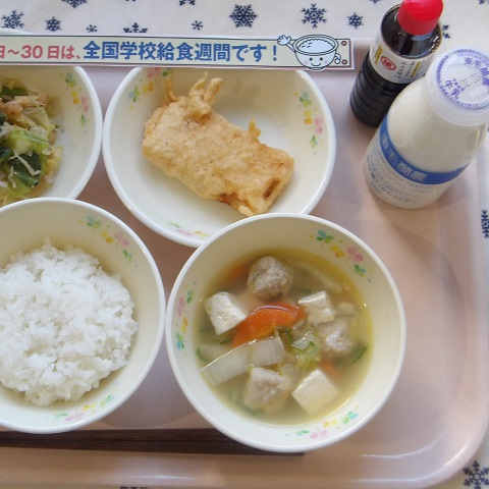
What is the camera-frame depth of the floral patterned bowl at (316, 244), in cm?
58.3
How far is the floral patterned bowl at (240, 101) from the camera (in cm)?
61.8
